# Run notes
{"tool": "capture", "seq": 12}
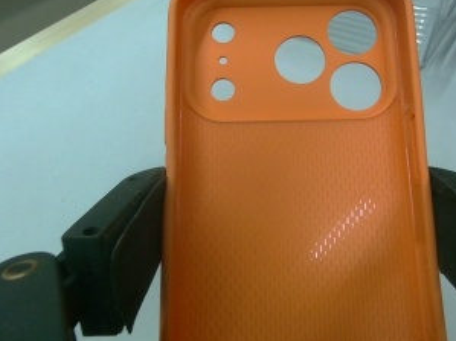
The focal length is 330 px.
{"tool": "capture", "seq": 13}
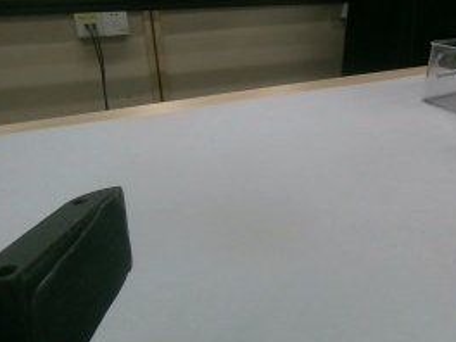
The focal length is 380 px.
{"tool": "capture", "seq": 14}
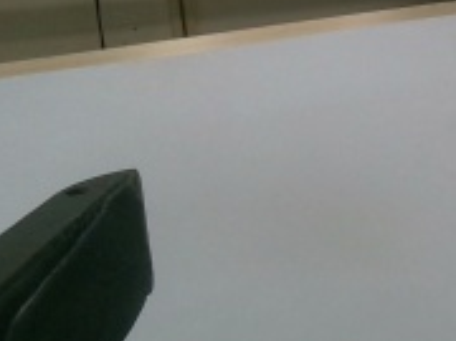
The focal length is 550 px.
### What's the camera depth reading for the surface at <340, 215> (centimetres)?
25.2 cm

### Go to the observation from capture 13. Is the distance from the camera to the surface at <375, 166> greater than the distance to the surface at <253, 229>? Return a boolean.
true

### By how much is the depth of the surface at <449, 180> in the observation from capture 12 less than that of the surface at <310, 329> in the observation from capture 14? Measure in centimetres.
12.3 cm

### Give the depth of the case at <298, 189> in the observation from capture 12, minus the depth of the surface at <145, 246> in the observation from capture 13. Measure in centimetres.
-15.3 cm

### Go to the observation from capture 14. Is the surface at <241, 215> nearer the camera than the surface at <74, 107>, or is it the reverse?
the surface at <241, 215>

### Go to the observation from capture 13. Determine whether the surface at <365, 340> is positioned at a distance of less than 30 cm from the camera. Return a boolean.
true

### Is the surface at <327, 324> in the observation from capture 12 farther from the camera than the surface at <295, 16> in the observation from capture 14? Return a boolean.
false

